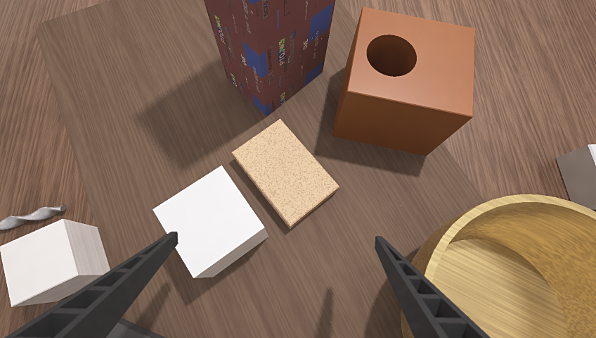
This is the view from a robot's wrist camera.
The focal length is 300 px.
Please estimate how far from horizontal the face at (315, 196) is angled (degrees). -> 0°
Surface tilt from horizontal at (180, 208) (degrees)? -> 0°
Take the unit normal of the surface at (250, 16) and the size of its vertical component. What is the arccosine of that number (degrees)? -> 90°
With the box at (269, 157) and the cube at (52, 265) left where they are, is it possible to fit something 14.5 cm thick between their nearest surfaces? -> no
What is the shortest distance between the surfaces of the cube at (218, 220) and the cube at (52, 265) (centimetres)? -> 4.9 cm
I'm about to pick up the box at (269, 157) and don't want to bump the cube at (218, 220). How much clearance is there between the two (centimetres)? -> 1.2 cm
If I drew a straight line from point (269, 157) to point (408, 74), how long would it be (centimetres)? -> 10.1 cm
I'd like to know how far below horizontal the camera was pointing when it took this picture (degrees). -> 71°
